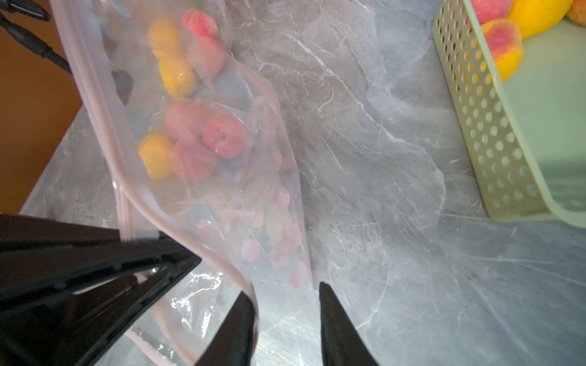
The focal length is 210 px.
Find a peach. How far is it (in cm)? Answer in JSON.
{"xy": [503, 36], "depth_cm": 21.6}
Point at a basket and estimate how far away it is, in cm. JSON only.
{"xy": [513, 127], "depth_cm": 17.1}
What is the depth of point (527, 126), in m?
0.236
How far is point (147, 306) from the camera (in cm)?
9.6
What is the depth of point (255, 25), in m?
0.412
